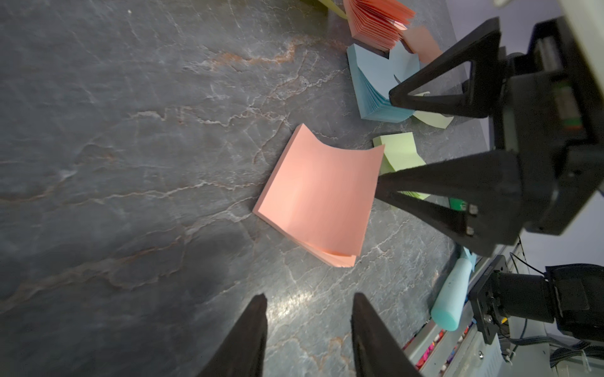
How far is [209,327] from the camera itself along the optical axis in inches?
4.36

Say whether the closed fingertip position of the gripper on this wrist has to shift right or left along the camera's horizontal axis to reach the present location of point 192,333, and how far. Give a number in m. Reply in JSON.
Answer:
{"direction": "left", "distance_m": 0.056}

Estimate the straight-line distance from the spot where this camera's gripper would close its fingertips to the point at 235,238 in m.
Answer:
0.056

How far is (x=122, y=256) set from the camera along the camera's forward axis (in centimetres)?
9.6

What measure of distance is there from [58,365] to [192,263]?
0.053 metres

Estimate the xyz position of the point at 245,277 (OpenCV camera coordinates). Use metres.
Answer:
(-0.035, 0.051, 0.126)

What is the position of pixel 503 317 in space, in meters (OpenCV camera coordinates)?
(0.315, 0.196, 0.336)

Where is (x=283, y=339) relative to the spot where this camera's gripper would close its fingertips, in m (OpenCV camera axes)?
(-0.013, 0.039, 0.037)

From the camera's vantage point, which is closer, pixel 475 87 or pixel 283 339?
pixel 283 339

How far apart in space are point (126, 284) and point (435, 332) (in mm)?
288

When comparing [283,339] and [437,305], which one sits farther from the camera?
[437,305]

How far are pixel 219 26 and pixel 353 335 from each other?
193 mm

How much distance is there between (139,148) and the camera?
0.108 meters

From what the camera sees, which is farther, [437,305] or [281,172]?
[437,305]

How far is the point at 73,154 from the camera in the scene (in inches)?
3.67

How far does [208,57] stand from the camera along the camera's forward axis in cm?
13.9

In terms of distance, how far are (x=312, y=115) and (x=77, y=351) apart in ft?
0.603

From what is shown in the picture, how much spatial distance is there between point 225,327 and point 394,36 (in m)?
0.334

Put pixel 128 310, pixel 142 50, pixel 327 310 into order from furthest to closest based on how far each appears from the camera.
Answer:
1. pixel 327 310
2. pixel 142 50
3. pixel 128 310

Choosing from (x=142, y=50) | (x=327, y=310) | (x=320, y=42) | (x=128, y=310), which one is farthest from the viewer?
(x=320, y=42)

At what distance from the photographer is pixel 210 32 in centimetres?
14.4

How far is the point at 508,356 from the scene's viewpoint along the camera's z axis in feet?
1.141

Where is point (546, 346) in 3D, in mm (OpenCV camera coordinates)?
(562, 351, 491)

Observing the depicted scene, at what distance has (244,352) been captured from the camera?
64 millimetres

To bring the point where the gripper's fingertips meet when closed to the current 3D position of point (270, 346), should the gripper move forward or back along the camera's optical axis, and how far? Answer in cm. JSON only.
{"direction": "forward", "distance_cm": 3.2}

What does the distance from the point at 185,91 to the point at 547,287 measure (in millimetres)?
483

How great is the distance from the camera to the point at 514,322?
37.0cm
